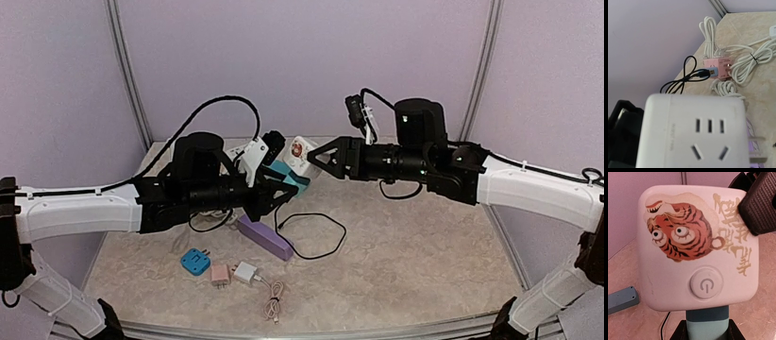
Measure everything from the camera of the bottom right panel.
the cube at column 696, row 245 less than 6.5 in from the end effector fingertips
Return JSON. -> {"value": true}
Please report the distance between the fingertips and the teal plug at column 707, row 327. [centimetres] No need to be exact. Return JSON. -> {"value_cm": 2}
